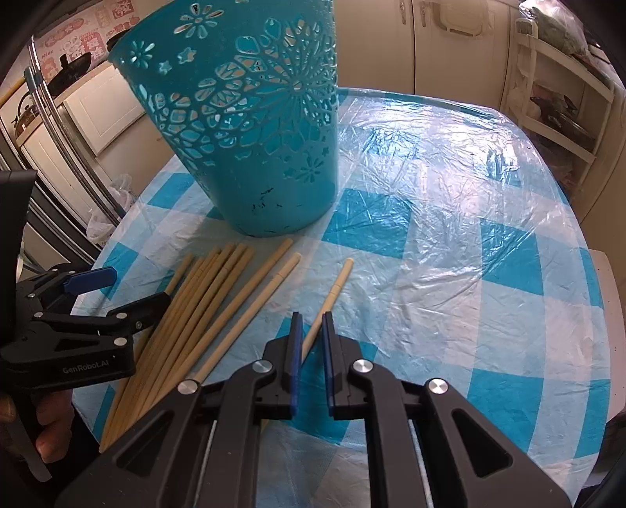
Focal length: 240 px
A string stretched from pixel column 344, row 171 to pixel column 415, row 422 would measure 19.0 cm.
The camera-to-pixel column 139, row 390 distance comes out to 11.4 cm.
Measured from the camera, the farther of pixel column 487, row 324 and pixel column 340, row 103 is pixel column 340, row 103.
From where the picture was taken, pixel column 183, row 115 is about 8.3 cm away.
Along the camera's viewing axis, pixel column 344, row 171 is 19.8 cm out.
